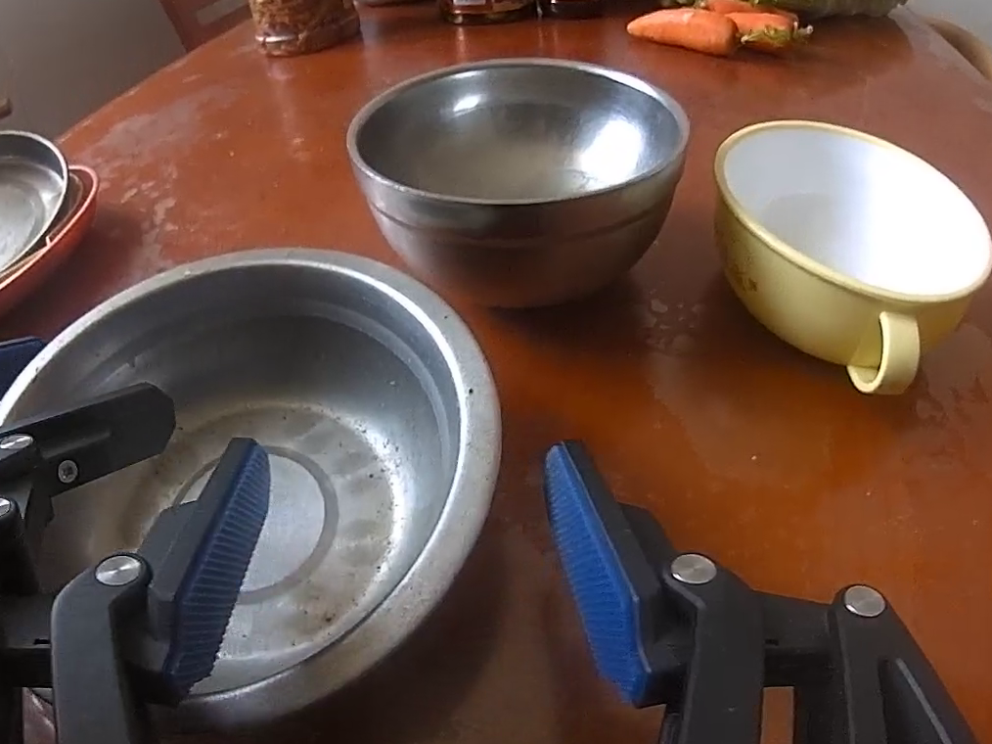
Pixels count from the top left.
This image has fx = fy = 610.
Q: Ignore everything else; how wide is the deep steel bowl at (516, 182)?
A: Approximately 9.6 cm.
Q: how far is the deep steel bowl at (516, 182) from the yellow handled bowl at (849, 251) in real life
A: Approximately 14.5 cm.
